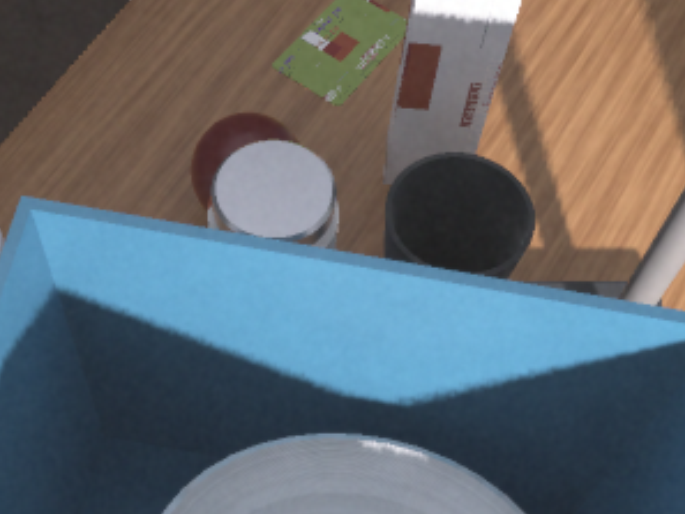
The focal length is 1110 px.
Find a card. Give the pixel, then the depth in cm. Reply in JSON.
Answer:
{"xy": [342, 47], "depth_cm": 74.0}

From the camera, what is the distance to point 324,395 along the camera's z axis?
0.494 metres

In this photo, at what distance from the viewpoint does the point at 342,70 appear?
730 millimetres

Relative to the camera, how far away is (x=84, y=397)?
0.526 metres

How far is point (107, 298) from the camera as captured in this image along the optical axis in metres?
0.450

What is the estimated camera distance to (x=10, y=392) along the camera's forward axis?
16.06 inches
